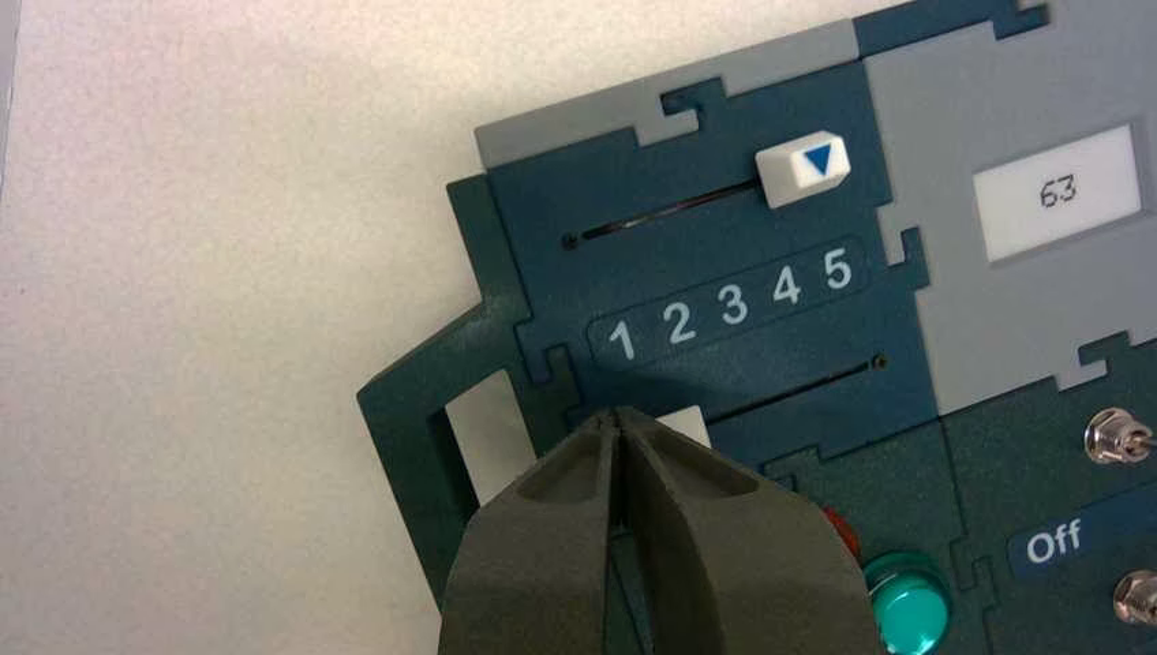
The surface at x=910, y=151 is 8.7 centimeters above the table.
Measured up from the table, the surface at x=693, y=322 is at 8.8 centimeters.
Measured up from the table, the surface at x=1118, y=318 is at 8.7 centimeters.
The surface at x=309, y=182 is 0.0 centimeters above the table.
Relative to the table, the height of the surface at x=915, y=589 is 9.5 centimeters.
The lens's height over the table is 23.5 centimeters.
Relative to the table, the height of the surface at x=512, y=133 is 8.8 centimeters.
